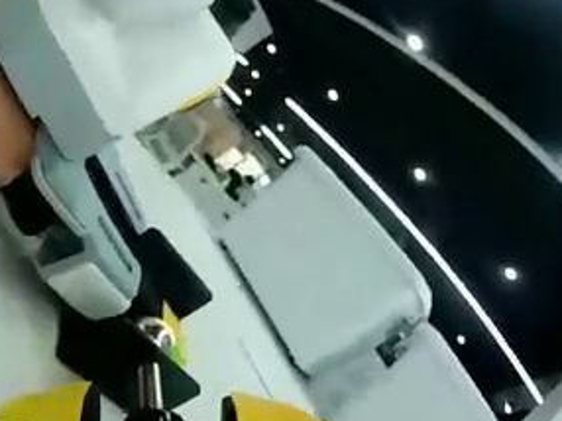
I'd like the distance from the camera to point [496, 63]. (Unit: m) Return JSON.
=> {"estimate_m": 2.68}
Q: distance between point [366, 168] and point [500, 185] (m)? Return JSON.
=> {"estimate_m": 2.04}
Quick one: depth of point [309, 276] (m)? Return JSON.
=> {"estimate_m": 0.80}
Measure point [431, 50] to point [309, 276], straight line. (Unit: m) Return JSON.
=> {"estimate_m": 3.08}
With point [309, 294] as zero, what's the depth of point [431, 50] (m)? Return JSON.
=> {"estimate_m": 2.42}
depth from camera for point [515, 103]
(Unit: m) Return JSON.
=> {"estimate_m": 2.74}
